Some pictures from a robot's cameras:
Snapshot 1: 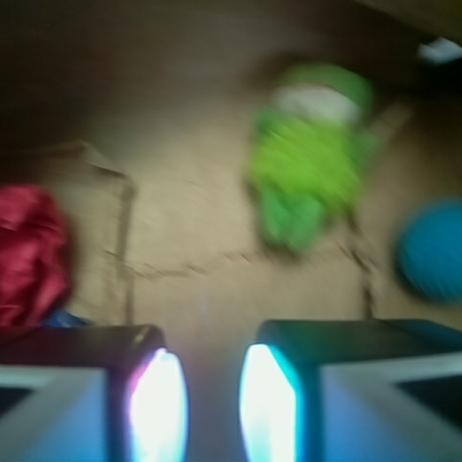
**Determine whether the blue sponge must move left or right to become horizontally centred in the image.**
Left.

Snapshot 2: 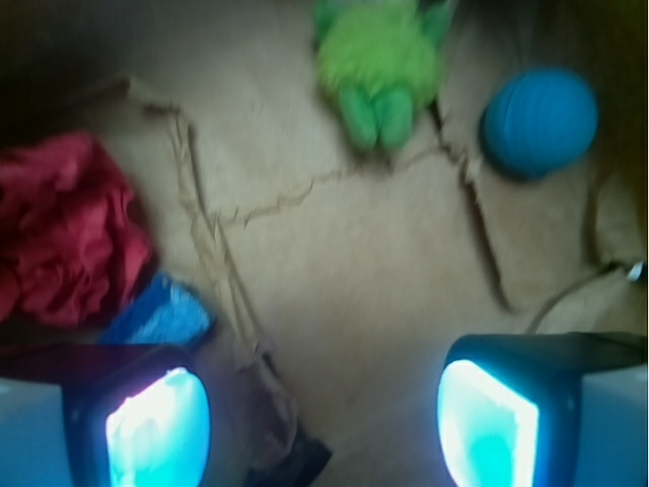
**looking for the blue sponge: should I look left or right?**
Left.

